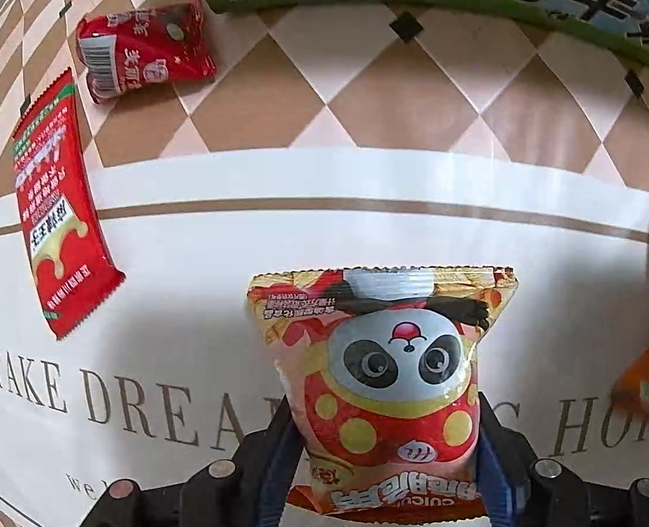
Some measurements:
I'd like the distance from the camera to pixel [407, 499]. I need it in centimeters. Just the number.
7.9
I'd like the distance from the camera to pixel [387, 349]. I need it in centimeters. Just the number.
8.0
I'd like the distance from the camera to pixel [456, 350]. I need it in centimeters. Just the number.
7.8
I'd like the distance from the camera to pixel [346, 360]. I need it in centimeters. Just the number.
8.3
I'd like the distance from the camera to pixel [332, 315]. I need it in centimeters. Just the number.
8.5
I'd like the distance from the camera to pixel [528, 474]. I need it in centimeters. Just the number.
6.1
